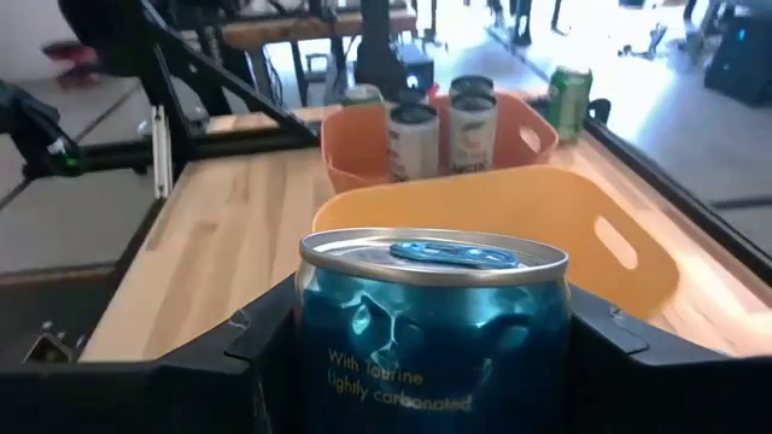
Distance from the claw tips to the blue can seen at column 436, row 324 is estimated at 5.5 cm.
